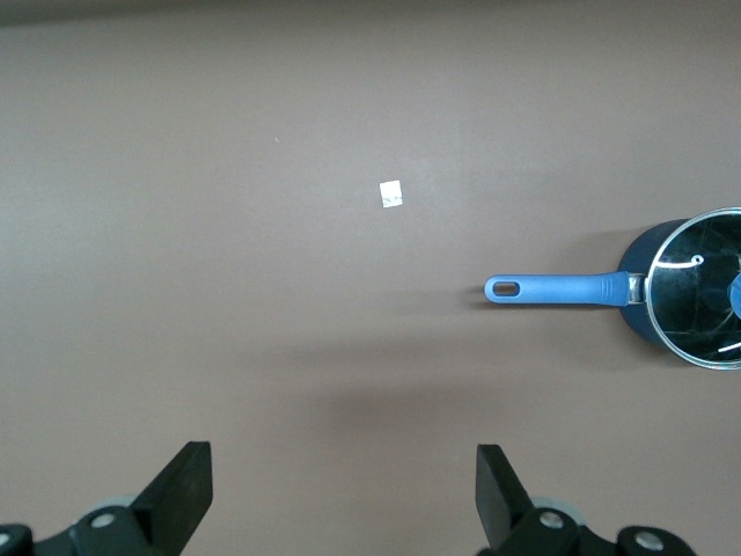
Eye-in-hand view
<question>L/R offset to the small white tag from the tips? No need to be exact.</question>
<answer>Right 29 mm.</answer>
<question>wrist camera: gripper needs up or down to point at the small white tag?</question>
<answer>Up.</answer>
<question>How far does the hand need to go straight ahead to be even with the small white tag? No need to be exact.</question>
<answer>412 mm.</answer>
